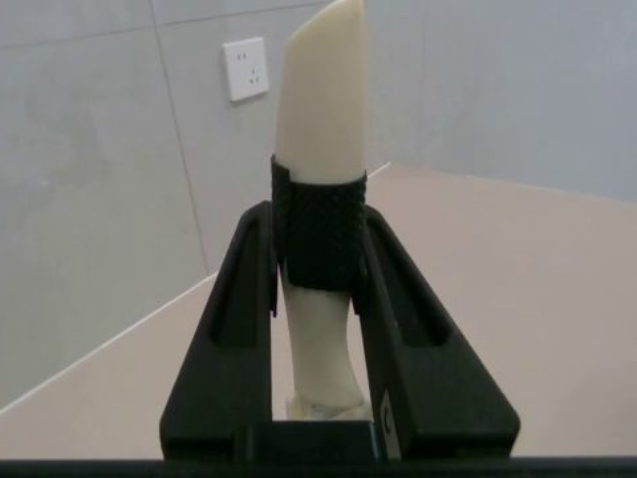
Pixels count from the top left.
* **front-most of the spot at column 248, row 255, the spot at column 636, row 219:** The spot at column 248, row 255
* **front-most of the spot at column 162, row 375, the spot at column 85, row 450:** The spot at column 85, row 450
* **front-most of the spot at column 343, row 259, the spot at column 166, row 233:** The spot at column 343, row 259
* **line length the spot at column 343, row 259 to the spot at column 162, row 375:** 52 centimetres
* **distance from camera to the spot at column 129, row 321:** 61 centimetres
